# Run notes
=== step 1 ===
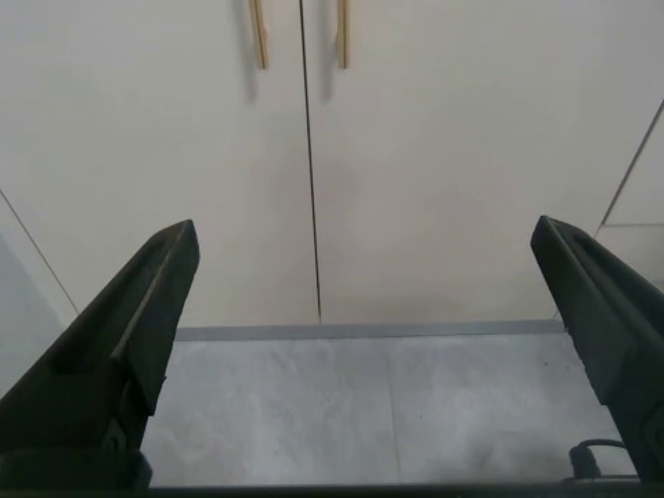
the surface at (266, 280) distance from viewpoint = 26.4 inches
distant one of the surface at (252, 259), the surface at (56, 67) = the surface at (252, 259)
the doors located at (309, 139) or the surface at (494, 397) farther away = the surface at (494, 397)
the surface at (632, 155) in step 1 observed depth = 21.2 inches
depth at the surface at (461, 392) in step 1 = 30.7 inches
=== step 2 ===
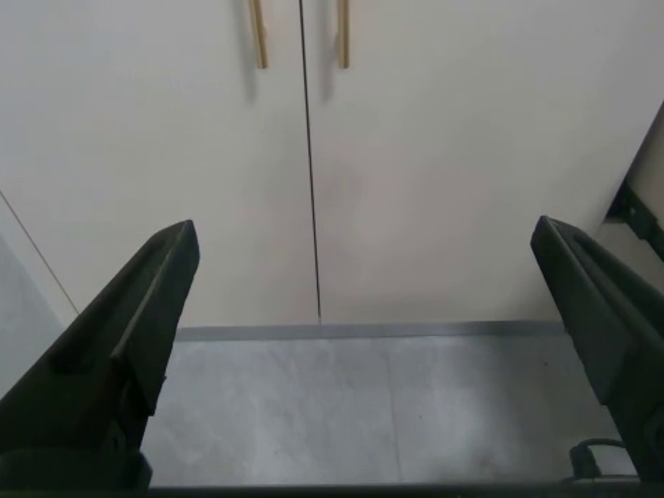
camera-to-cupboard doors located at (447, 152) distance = 20.8 inches
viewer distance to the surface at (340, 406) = 29.9 inches
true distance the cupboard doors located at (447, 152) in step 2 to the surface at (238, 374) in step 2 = 20.7 inches
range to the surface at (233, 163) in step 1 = 21.0 inches
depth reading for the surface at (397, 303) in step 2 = 28.2 inches
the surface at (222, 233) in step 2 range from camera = 23.8 inches
